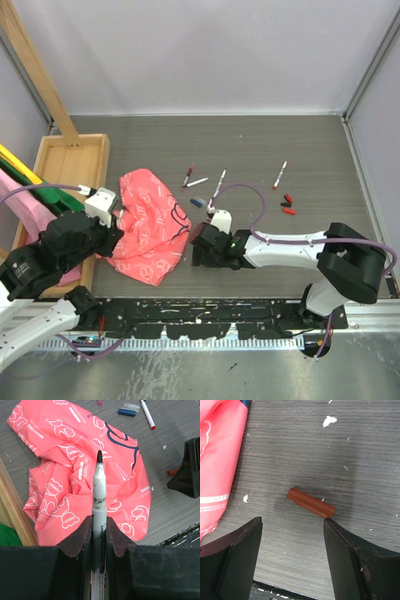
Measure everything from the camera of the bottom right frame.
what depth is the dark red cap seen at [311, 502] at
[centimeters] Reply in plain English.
From the lens, the dark red cap seen at [311, 502] is about 14.1 cm away.
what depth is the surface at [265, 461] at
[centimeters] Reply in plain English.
The z-distance from the camera to the surface at [265, 461] is 14.7 cm.
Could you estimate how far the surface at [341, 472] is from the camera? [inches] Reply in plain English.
The surface at [341, 472] is at a depth of 5.3 in.
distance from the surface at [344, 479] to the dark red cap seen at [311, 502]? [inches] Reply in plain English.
Between the surface at [344, 479] and the dark red cap seen at [311, 502], the distance is 1.3 in.
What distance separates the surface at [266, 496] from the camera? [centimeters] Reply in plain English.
The distance between the lens and the surface at [266, 496] is 16.0 cm.
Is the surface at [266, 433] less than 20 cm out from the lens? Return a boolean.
True
